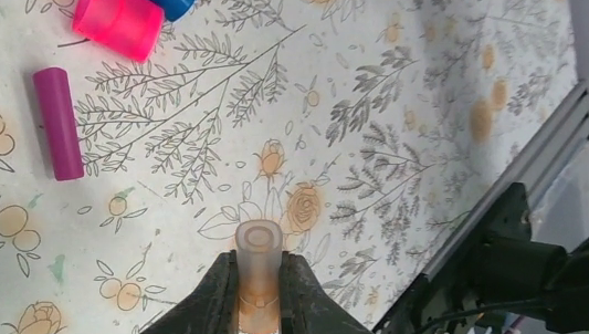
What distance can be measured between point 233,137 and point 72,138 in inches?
3.39

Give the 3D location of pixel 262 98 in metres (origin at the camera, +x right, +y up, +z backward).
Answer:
(-0.018, 0.036, -0.259)

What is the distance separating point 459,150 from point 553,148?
204 mm

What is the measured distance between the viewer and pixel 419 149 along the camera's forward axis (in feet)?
1.191

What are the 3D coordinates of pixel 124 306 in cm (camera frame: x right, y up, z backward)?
(-7.7, -6.3, -20.8)

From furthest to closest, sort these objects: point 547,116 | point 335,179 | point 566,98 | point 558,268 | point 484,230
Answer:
point 566,98 → point 547,116 → point 484,230 → point 558,268 → point 335,179

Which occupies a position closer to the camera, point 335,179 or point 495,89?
point 335,179

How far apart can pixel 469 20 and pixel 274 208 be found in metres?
0.250

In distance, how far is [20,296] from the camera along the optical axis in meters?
0.178

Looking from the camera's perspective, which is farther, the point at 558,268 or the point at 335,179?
the point at 558,268

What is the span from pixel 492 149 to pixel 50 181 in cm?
38.2

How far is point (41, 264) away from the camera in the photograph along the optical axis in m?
0.184

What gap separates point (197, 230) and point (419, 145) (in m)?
0.198

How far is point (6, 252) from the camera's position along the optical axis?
175 millimetres

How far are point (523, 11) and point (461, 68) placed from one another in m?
0.130

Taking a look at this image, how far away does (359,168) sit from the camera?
1.039 ft

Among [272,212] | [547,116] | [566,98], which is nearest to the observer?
[272,212]

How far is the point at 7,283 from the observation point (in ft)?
0.574

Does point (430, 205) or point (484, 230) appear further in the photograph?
point (484, 230)

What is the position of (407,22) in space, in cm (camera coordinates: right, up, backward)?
(7.8, 10.0, -34.5)

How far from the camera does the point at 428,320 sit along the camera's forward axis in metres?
0.367

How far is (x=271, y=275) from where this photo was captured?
0.123 metres

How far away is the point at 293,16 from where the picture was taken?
10.72 inches
